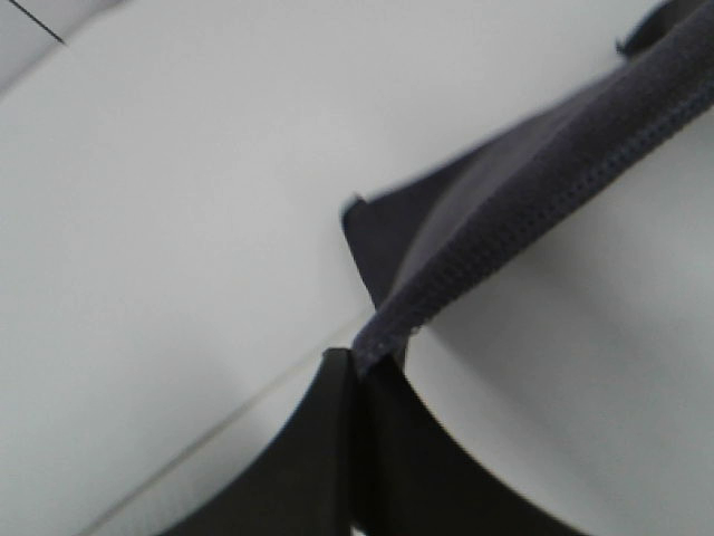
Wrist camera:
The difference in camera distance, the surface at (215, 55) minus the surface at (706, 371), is 29.8 cm.
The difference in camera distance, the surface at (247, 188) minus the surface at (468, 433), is 16.0 cm.
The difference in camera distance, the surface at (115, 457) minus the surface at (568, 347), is 10.1 cm.
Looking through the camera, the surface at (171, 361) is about 44.4 cm away.
